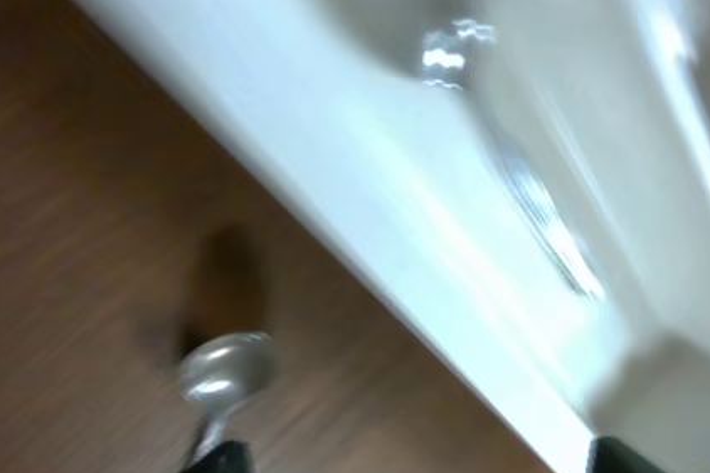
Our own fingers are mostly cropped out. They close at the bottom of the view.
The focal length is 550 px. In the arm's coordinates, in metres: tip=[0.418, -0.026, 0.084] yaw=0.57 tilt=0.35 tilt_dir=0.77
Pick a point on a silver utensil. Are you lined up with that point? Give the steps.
Silver utensil: pixel (453, 44)
Going straight down, the gripper lands at: (322, 273)
Error right in the picture ≈ 0.043 m
Error up in the picture ≈ 0.069 m
Picture right, in the arm's axes = (cos(yaw), sin(yaw)) = (cos(0.57), sin(0.57)) = (0.842, 0.540)
Picture up, in the arm's axes = (-sin(yaw), cos(yaw)) = (-0.540, 0.842)
Move = error right × picture right + error up × picture up = 0.043 × (0.842, 0.540) + 0.069 × (-0.540, 0.842) = (-0.001, 0.081) m
Goal = tip + move = (0.418, -0.026) + (-0.001, 0.081) = (0.417, 0.055) m
Length of the move = √((-0.001)² + 0.081²) = 0.081 m
Lined up (within 0.02 m)? 0.081 ≥ 0.02, so no
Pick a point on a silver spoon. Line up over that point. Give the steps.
Silver spoon: pixel (226, 371)
Going straight down, the gripper lands at: (322, 273)
Error right in the picture ≈ -0.034 m
Error up in the picture ≈ -0.029 m
Picture right, in the arm's axes = (cos(yaw), sin(yaw)) = (cos(0.57), sin(0.57)) = (0.842, 0.540)
Picture up, in the arm's axes = (-sin(yaw), cos(yaw)) = (-0.540, 0.842)
Move = error right × picture right + error up × picture up = -0.034 × (0.842, 0.540) + (-0.029) × (-0.540, 0.842) = (-0.013, -0.043) m
Goal = tip + move = (0.418, -0.026) + (-0.013, -0.043) = (0.405, -0.069) m
Length of the move = √((-0.013)² + (-0.043)²) = 0.045 m
Already lined up (within 0.02 m)? 0.045 ≥ 0.02, so no
